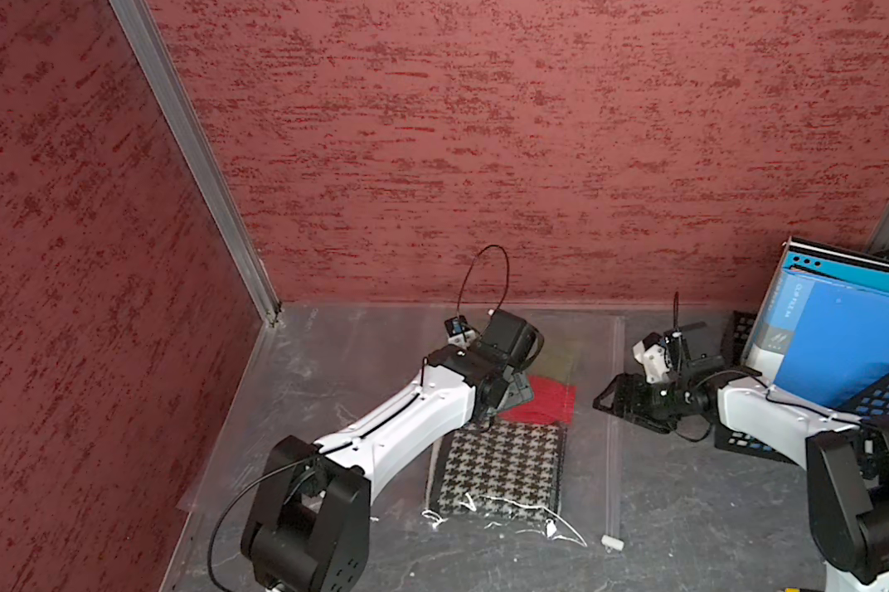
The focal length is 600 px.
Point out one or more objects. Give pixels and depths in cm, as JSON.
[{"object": "teal notebook", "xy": [820, 260], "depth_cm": 87.6}]
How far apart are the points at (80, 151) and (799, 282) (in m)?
0.962
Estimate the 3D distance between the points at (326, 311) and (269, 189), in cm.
26.2
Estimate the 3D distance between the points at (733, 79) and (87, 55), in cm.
87.3
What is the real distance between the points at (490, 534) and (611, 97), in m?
0.693
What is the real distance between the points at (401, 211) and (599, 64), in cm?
42.3
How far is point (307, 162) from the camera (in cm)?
101.2
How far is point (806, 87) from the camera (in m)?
0.910
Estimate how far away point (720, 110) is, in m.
0.936
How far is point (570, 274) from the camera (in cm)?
119.3
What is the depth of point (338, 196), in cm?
106.3
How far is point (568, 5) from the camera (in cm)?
81.6
